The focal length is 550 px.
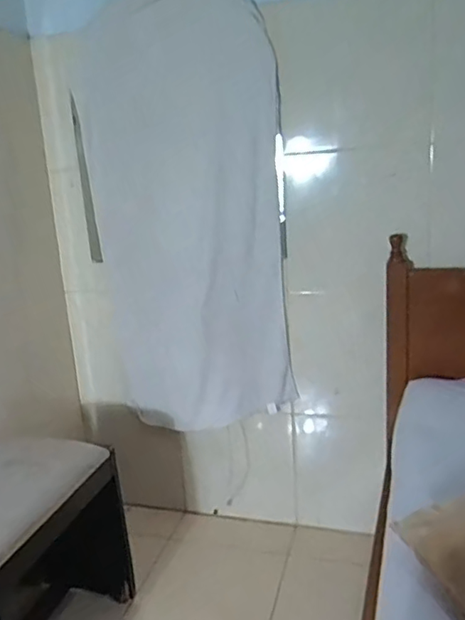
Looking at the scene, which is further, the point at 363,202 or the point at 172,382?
the point at 172,382

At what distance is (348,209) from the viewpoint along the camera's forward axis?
1525 mm

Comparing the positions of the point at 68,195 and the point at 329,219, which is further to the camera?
the point at 68,195

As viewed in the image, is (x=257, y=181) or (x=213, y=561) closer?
(x=257, y=181)

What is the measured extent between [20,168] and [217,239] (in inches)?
26.81

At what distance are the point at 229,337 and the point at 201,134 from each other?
62.3 cm

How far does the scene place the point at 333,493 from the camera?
1849 millimetres

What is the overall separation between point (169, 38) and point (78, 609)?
1.647m

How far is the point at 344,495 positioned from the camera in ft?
6.021

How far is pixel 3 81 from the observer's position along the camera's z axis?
162.9cm

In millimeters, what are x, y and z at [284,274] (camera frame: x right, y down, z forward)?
(160, -110, 1691)

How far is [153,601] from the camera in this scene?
1.636 metres

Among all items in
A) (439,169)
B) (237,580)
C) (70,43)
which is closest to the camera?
(439,169)

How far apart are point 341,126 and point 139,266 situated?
0.752m

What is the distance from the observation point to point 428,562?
0.788m

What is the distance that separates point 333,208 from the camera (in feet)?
5.117

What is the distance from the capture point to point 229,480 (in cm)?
190.7

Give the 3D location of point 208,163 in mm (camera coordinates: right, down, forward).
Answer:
(-68, -420, 1584)

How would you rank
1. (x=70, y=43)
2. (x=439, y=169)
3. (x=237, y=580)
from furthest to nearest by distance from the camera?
(x=237, y=580)
(x=70, y=43)
(x=439, y=169)

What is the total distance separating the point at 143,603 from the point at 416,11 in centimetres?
172.6

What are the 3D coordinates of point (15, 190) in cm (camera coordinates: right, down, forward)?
(-68.7, -37.9, 174.4)

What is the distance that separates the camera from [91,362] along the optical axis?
194.1 cm

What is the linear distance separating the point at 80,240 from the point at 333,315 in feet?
2.824
